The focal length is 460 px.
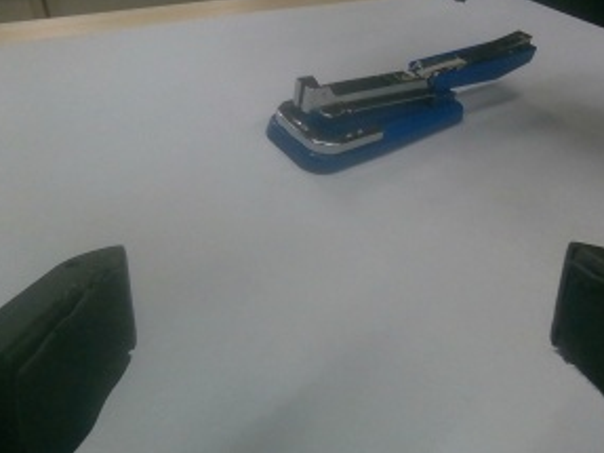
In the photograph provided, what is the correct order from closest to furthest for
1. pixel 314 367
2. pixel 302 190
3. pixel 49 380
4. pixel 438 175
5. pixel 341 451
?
pixel 49 380 → pixel 341 451 → pixel 314 367 → pixel 302 190 → pixel 438 175

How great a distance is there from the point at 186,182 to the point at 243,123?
67mm

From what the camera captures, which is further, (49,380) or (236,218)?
(236,218)

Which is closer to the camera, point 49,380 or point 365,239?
point 49,380

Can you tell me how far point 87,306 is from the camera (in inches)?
2.84

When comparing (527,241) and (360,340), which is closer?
(360,340)

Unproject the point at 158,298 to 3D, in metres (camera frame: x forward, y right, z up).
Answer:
(0.182, -0.057, -0.029)

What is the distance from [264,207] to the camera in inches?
9.01

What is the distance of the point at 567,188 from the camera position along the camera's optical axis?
0.894 feet

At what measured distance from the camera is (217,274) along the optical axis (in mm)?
194

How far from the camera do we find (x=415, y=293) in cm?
19.9

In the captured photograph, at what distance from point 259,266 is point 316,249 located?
0.094 feet

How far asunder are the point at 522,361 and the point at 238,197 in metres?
0.148

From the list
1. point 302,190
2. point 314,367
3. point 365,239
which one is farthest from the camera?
point 302,190

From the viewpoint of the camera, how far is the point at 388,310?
19.1 cm

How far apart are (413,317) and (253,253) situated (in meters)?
0.074

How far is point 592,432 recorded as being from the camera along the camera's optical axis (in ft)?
0.530

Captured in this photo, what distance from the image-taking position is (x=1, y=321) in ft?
0.212

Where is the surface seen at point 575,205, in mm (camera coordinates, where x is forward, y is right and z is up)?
(262, 157, 12)

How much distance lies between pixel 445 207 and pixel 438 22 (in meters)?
0.296

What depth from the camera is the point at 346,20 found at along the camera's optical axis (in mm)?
435

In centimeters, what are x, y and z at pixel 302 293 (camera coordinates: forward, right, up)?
(19.2, 0.0, -2.8)

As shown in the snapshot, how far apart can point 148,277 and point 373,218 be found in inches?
4.42
